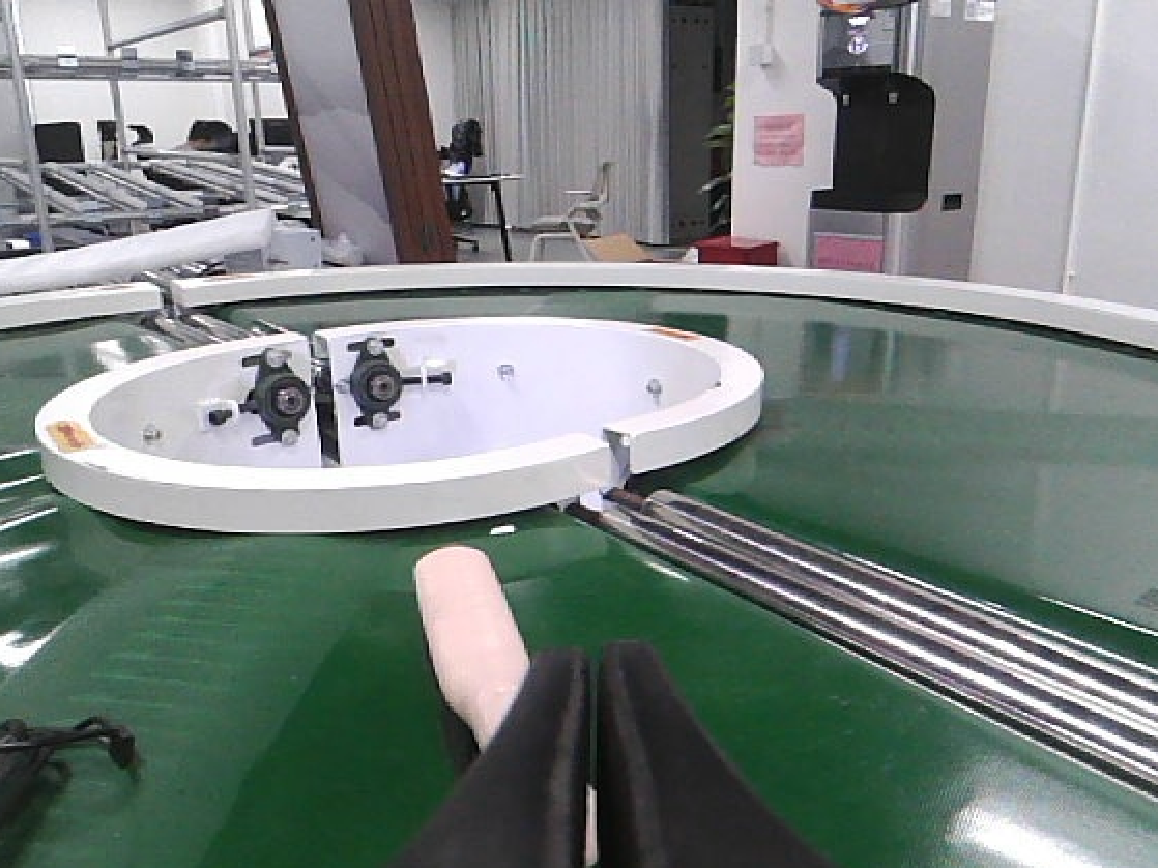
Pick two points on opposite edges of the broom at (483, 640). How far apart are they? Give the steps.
True span: about 3.8 cm
Opposite edges: (431, 660), (516, 628)
Span in pixels = sqrt((516 - 431)^2 + (660 - 628)^2) = 91 px
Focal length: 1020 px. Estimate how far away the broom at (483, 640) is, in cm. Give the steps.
Depth = focal length * true span / span in pixels = 1020 * 3.8 / 91 = 42.6 cm
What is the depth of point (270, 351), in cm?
110.5
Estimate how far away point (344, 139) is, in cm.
218.9
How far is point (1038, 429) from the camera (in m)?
0.888
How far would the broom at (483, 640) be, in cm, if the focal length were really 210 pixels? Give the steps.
Depth = focal length * true span / span in pixels = 210 * 3.8 / 91 = 8.8 cm
